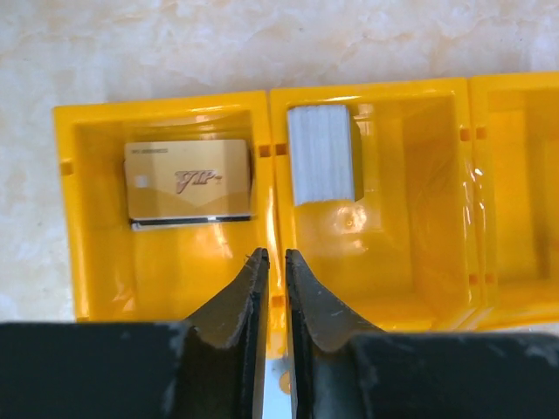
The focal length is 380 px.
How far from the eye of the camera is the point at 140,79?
0.930 ft

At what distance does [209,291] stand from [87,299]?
0.100m

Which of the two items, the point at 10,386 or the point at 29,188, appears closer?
the point at 10,386

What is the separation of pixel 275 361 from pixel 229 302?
0.226 m

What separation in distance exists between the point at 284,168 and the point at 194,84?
121mm

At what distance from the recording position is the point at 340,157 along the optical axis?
211 mm

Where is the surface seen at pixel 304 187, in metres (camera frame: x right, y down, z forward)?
(0.014, -0.012, 0.210)

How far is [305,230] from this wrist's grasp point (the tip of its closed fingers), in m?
0.151

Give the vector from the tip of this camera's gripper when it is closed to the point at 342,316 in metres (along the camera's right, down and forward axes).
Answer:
(0.015, 0.005, -0.064)

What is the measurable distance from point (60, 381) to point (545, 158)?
37.0cm

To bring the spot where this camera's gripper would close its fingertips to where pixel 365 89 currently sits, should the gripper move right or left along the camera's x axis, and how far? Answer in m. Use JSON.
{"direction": "right", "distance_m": 0.051}

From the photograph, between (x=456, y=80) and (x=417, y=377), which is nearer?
(x=417, y=377)

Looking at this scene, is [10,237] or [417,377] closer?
[417,377]

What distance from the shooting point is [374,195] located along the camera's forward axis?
0.301 m

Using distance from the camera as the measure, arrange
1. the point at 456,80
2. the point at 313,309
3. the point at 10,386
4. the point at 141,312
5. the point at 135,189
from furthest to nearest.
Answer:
the point at 141,312 → the point at 135,189 → the point at 456,80 → the point at 313,309 → the point at 10,386

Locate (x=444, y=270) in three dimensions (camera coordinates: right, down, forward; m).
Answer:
(0.112, 0.041, 0.256)

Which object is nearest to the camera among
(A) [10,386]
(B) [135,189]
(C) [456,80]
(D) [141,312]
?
(A) [10,386]

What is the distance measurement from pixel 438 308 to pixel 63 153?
26.1 centimetres

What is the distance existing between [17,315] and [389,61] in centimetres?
35.2

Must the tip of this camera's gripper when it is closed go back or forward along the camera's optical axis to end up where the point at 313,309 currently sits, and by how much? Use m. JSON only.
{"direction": "back", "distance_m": 0.060}

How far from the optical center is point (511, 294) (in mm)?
294

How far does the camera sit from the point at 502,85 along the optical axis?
22.4cm

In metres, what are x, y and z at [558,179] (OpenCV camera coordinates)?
(0.231, -0.025, 0.310)

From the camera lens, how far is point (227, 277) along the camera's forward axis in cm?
29.7

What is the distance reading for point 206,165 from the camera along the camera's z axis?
27.1 centimetres

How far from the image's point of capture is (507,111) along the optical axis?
0.303 m

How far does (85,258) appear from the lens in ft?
0.701
